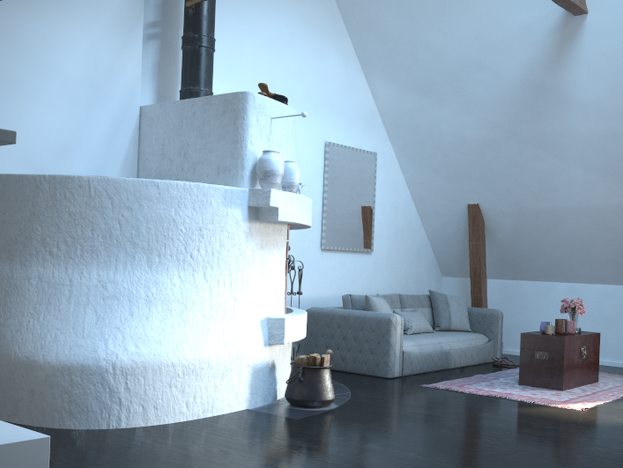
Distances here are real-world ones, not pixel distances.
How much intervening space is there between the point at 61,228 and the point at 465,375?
446cm

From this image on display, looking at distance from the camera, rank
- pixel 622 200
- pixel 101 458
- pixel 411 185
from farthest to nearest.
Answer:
pixel 411 185
pixel 622 200
pixel 101 458

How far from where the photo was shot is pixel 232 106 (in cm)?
580

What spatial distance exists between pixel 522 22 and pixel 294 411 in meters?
4.57

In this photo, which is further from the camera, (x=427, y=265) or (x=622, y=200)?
(x=427, y=265)

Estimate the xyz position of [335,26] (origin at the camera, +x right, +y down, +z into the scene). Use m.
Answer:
(0.26, -2.30, 8.79)

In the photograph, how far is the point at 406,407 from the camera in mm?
5917

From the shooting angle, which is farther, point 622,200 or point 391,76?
point 391,76

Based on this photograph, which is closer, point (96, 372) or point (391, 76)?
point (96, 372)

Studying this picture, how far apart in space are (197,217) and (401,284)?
4.94 meters

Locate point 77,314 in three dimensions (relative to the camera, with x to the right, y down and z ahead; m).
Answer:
(-1.49, 0.51, 4.94)

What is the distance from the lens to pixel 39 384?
4727 mm

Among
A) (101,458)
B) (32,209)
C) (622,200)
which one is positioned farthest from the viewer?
(622,200)

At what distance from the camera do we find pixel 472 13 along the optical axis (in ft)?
26.3

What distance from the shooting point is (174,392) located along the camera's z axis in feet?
16.4

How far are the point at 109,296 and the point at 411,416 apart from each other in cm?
228

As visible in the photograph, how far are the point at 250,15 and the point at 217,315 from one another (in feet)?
11.7

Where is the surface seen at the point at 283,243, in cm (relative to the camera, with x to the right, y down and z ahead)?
(-22, 8, 609)

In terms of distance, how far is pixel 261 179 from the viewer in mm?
5697

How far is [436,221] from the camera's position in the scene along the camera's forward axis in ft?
33.1

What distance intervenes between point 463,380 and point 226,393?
2.92 m

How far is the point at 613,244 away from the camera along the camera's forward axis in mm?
8893

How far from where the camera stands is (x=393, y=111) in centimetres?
934
